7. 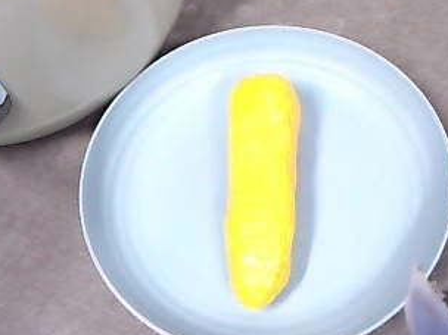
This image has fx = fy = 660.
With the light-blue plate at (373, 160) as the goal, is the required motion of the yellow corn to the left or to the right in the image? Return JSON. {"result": "right"}
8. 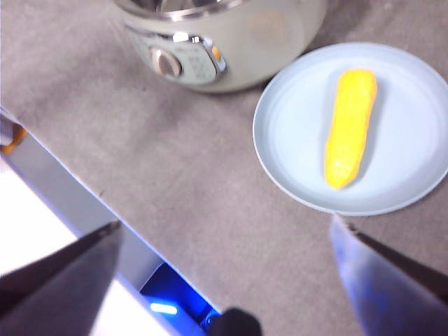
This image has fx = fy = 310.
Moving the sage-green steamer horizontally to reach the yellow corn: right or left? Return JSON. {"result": "right"}
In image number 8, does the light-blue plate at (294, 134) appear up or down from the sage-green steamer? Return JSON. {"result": "down"}
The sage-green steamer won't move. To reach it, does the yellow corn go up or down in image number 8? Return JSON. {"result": "up"}
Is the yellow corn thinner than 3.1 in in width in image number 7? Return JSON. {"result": true}
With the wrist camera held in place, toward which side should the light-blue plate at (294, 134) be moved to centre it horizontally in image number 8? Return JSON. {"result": "left"}
